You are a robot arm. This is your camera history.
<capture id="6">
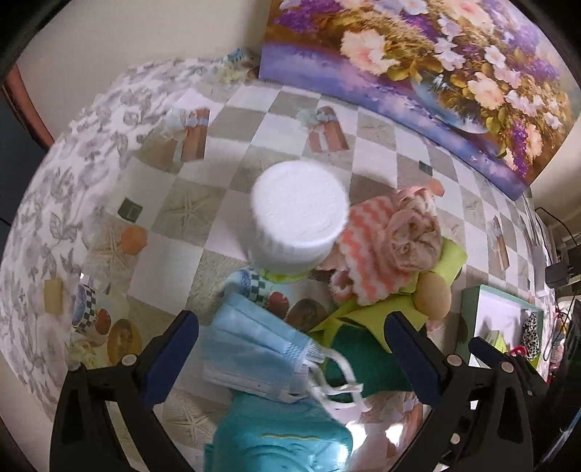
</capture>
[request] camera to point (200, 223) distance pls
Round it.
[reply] 20 cm
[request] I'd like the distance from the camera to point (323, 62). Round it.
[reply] 24 cm
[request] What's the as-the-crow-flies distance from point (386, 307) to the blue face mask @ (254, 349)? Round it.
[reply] 11 cm
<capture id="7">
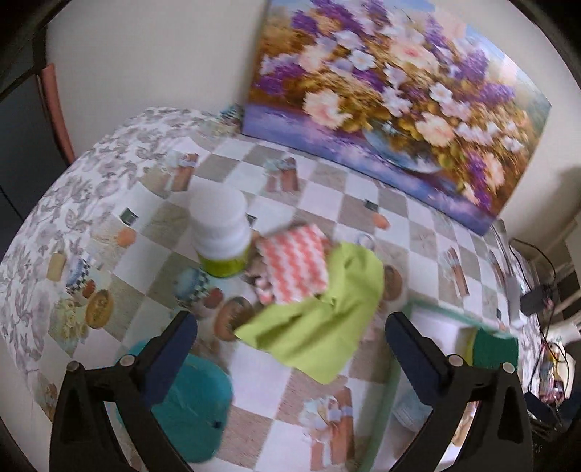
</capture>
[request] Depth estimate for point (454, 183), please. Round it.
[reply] 34 cm
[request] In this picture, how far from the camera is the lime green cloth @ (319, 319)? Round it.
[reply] 23 cm
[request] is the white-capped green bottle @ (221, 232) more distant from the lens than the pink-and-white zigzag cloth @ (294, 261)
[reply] no
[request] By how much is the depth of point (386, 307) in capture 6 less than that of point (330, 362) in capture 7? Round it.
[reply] 4 cm
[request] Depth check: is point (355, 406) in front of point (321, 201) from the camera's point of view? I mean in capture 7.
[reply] yes
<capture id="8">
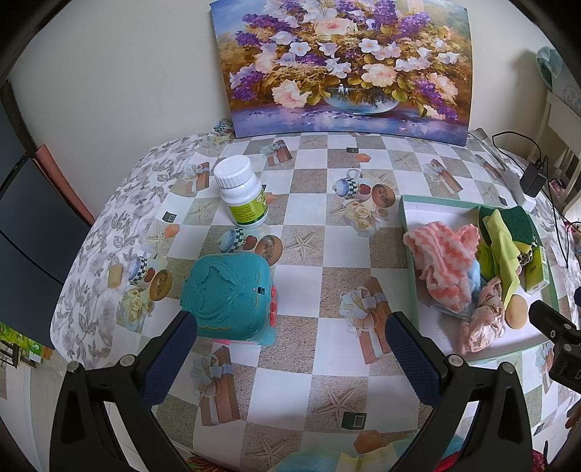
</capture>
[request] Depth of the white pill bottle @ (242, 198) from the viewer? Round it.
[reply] 28 cm
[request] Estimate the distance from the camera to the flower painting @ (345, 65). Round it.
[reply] 34 cm
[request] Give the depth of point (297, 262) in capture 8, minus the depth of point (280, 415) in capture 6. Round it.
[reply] 19 cm
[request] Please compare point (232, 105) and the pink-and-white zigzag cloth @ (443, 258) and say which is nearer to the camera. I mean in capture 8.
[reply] the pink-and-white zigzag cloth @ (443, 258)
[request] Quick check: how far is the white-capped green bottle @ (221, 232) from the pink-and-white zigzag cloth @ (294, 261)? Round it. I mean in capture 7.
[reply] 9 cm
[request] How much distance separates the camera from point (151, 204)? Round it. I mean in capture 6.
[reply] 20 cm
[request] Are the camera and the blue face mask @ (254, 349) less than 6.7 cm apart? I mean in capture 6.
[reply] no
